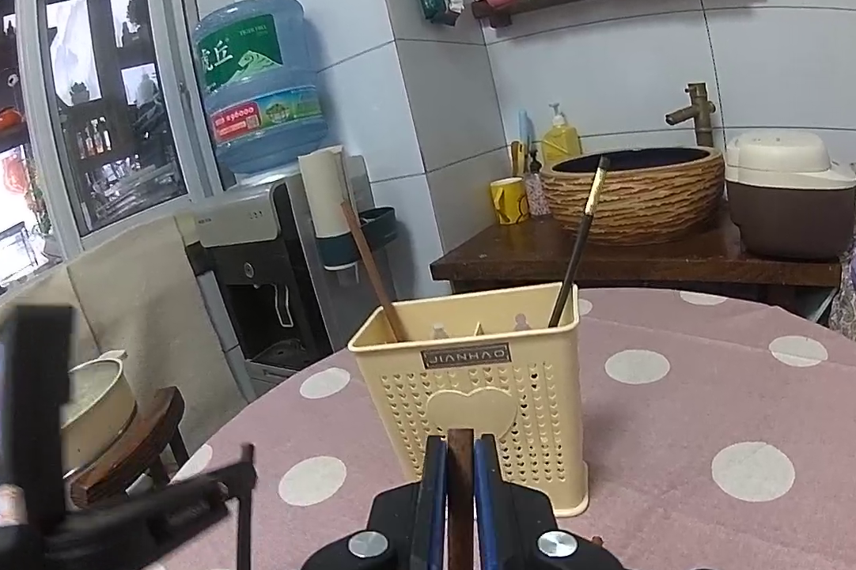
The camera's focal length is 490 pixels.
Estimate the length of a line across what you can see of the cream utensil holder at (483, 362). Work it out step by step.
True span ~ 13.1 cm
Edges: (377, 409), (580, 399)
Apparent span = sqrt((580 - 377)**2 + (409 - 399)**2) = 203 px
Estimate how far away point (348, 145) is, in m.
1.054
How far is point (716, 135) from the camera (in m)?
0.993
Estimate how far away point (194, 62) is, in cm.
97.0
